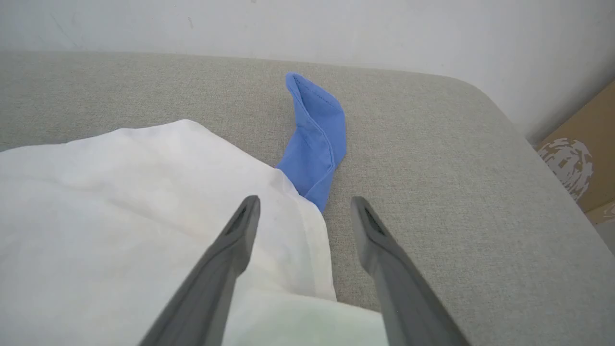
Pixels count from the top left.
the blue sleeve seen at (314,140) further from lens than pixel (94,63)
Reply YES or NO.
NO
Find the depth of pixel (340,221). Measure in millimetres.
about 206 millimetres
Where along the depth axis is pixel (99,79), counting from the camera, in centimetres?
about 29.6 centimetres
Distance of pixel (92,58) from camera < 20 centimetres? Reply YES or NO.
NO
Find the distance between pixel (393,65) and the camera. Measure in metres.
about 0.544 metres
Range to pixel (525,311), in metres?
about 0.184 metres
